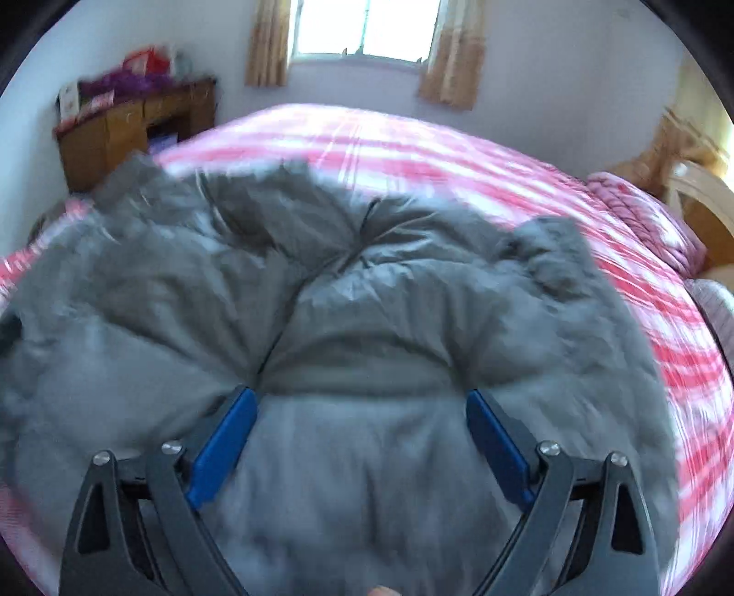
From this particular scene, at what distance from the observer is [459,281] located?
5.35 inches

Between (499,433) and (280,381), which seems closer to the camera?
(499,433)

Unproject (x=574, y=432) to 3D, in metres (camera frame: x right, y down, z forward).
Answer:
(0.092, 0.051, 0.084)

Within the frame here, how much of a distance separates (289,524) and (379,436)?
46 millimetres

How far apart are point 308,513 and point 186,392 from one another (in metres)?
0.07

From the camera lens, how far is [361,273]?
14.4 centimetres

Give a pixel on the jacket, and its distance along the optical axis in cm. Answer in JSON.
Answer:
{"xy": [367, 298], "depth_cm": 13.0}

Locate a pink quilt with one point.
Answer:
(642, 215)

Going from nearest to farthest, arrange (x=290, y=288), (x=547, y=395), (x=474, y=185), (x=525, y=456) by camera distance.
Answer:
(x=525, y=456) → (x=547, y=395) → (x=290, y=288) → (x=474, y=185)

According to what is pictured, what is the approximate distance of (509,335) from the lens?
0.12 metres

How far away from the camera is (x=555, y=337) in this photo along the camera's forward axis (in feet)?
0.39

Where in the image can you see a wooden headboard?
(702, 206)

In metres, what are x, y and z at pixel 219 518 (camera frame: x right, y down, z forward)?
(-0.045, 0.068, 0.066)

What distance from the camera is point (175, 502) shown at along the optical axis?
42 mm

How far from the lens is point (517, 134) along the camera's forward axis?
58.43 inches

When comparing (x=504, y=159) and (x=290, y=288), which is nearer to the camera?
(x=290, y=288)

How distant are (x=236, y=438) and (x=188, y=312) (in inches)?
2.67

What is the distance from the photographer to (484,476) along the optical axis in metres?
0.08

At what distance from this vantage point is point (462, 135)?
917mm

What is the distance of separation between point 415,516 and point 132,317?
15.0cm
